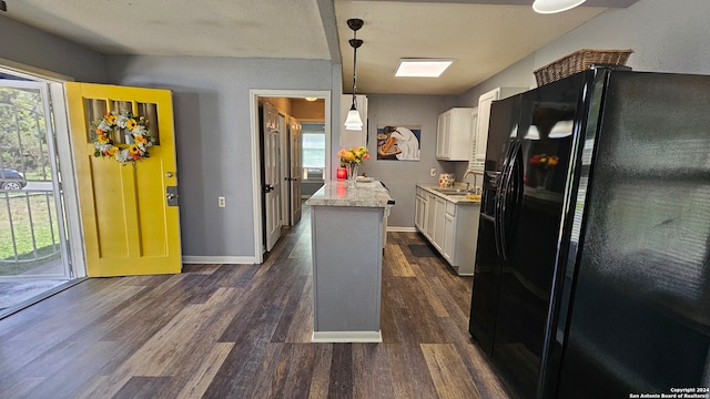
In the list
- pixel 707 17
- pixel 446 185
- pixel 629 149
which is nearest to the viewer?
pixel 629 149

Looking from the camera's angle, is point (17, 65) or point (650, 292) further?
point (17, 65)

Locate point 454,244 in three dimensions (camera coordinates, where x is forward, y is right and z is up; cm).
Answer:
(331, 117, -53)

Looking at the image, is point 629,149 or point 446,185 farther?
point 446,185

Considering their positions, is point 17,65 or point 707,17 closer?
point 707,17

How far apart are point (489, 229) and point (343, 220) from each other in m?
1.01

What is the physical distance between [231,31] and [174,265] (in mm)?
2562

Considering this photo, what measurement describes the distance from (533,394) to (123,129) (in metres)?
4.01

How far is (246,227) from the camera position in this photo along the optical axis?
3502 millimetres

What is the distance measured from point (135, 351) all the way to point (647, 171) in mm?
3115

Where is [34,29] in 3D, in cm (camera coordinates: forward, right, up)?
(245, -278, 148)

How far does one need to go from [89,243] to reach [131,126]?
1.36m

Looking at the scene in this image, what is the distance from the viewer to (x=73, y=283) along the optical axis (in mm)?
2914

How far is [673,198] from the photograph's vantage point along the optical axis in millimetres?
1213

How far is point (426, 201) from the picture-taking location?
4.49 meters

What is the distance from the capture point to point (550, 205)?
53.1 inches

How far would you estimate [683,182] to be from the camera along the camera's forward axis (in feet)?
3.94

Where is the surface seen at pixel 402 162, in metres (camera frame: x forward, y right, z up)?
(5.12, 0.86, 0.68)

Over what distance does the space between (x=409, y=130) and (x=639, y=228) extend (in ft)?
13.3

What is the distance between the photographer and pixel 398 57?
120 inches

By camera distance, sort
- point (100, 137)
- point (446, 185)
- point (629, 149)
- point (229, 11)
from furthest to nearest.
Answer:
point (446, 185)
point (100, 137)
point (229, 11)
point (629, 149)

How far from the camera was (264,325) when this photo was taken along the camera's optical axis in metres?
2.32

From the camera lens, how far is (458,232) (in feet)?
10.8
